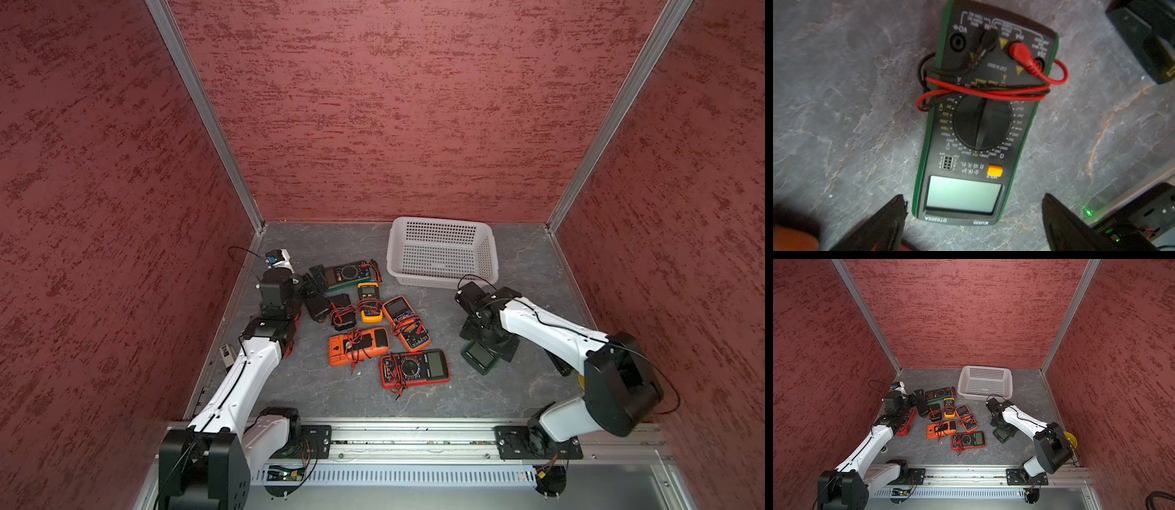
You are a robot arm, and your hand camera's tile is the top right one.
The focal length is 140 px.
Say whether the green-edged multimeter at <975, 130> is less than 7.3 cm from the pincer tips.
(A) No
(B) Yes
(B) Yes
